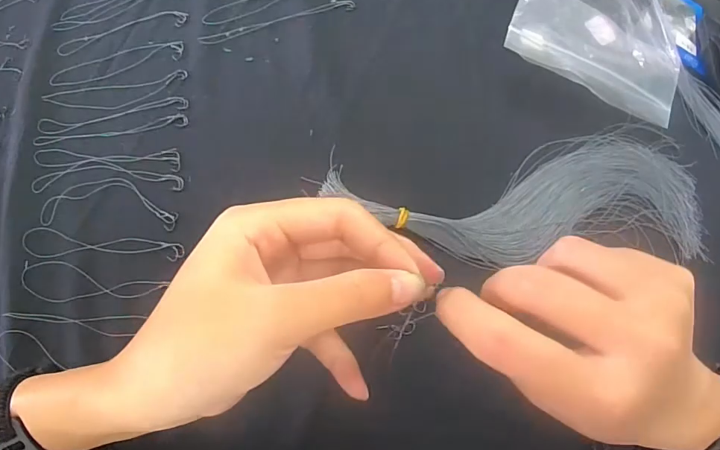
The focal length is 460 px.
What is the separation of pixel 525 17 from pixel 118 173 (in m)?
0.326

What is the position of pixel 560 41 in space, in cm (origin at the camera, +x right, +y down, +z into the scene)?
(15.7, -14.1, 31.3)

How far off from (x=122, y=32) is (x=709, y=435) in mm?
494

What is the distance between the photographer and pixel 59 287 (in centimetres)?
26.6

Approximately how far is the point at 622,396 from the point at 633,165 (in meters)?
0.268

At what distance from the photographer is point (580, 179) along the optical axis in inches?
12.45

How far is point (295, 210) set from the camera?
163mm

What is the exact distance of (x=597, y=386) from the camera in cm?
12.0

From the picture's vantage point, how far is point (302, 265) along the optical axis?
0.637 ft

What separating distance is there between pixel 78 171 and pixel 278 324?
247 mm

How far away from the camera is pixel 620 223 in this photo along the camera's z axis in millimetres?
310

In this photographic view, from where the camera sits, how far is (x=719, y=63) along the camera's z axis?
0.357m

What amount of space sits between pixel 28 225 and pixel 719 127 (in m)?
0.600

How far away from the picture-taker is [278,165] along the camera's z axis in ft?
0.997

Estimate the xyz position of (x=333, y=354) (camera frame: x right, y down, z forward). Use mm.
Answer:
(-11, 54, 184)

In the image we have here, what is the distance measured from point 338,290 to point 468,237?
6.68 inches

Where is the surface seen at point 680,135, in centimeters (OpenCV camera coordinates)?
(28.9, -7.3, 33.4)

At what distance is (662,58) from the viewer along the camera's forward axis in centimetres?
31.6
